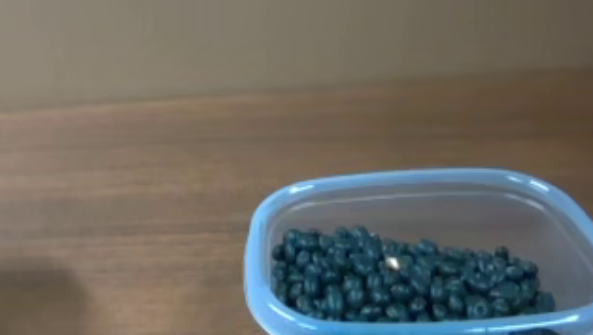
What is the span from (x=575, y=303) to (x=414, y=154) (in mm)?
228

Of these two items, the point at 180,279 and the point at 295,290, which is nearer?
the point at 295,290

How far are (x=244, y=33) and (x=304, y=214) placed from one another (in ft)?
1.012

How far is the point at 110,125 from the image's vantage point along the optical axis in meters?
0.579

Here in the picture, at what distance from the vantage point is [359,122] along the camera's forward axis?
1.845ft

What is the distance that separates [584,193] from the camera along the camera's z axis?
0.452m

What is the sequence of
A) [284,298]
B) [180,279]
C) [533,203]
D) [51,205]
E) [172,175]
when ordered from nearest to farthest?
[284,298], [533,203], [180,279], [51,205], [172,175]

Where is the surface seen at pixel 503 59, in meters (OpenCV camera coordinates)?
(0.200, -0.106, 0.621)

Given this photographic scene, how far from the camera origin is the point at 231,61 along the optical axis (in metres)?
0.609

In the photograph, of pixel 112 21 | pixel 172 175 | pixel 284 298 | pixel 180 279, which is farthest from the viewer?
pixel 112 21

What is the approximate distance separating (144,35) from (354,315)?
404 mm

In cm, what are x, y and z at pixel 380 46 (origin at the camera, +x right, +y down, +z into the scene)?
(8.1, -11.9, 60.8)

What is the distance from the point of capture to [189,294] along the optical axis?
0.374 meters

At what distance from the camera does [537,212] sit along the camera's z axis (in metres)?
0.332

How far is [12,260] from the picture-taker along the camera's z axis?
407 millimetres

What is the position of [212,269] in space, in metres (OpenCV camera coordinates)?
(-0.055, 0.065, 0.395)

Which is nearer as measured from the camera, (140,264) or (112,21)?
(140,264)

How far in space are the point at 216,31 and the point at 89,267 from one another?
0.285 m

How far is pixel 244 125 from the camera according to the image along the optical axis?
0.565 metres

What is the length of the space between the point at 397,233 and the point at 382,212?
14 millimetres

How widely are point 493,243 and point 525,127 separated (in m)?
0.221

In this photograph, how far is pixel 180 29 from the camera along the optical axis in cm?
58.9

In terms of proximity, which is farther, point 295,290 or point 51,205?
point 51,205
